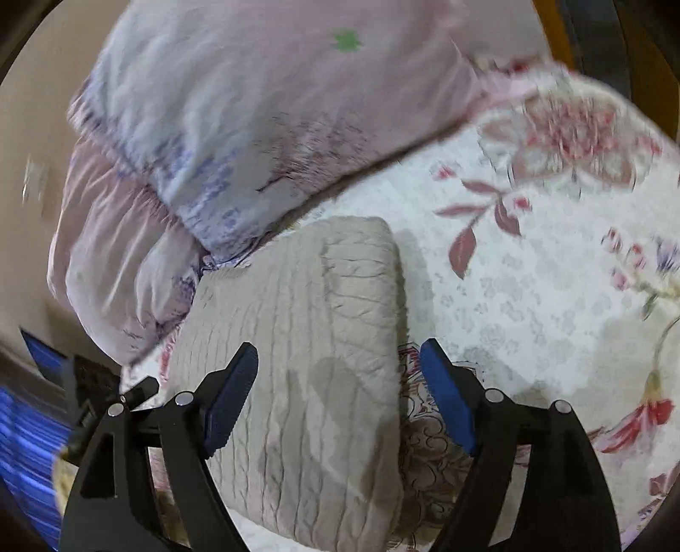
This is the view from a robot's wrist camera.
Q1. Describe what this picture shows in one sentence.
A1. A black gripper with blue-padded fingers reaches toward a beige cable-knit item lying on a floral bed cover, with pastel pillows behind it.

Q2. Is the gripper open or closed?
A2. The gripper is open, with its two fingers spread apart.

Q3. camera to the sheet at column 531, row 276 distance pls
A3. 12.1 cm

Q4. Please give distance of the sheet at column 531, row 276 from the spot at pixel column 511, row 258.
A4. 1.7 cm

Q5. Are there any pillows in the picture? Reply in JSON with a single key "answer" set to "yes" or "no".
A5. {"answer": "yes"}

